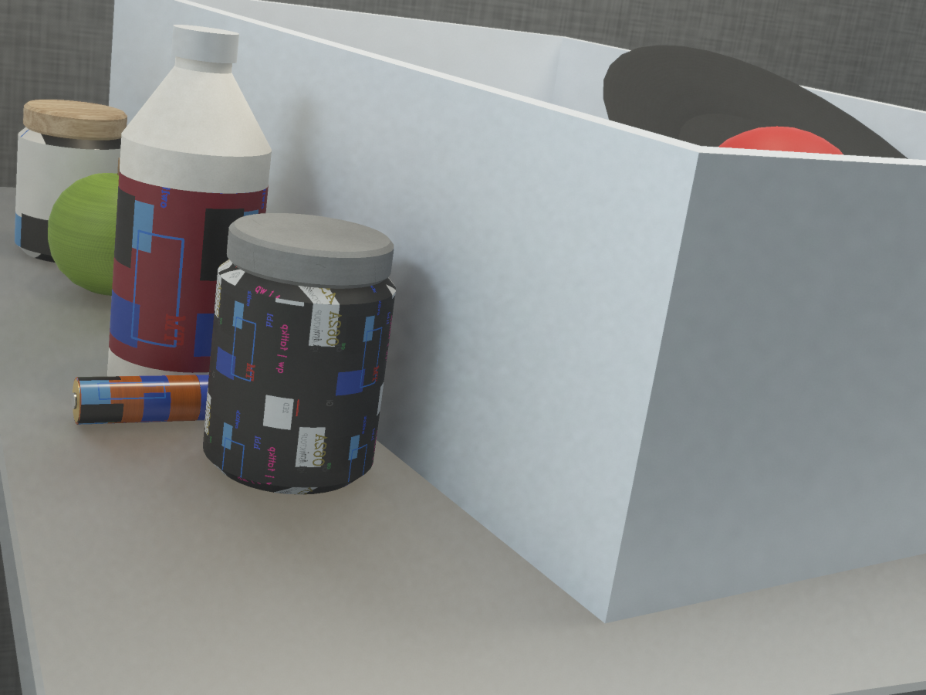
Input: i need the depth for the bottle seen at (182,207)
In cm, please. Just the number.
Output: 55.5
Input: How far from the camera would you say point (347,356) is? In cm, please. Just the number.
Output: 48.7
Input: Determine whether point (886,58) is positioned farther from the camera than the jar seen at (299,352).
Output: yes
